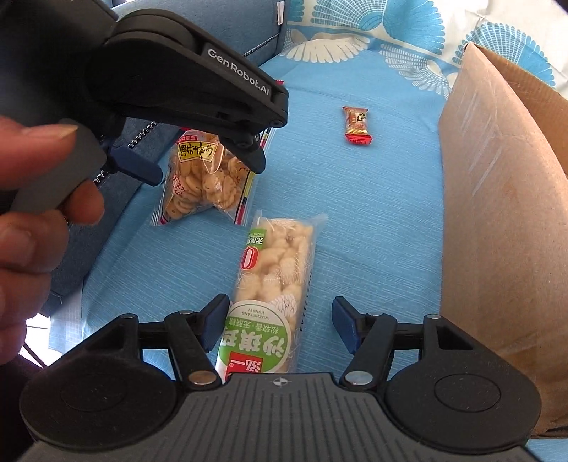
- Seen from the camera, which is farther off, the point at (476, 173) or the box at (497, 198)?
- I think the point at (476, 173).
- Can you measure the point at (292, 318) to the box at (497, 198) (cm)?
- It's about 13.7 centimetres.
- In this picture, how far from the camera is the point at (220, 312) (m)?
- Estimated at 0.120 metres.
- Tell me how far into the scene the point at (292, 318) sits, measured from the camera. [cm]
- It's roughly 12.4 centimetres from the lens.
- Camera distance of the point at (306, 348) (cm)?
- Maybe 15.7 centimetres.
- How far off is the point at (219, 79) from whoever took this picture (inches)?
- Approximately 3.0 inches.
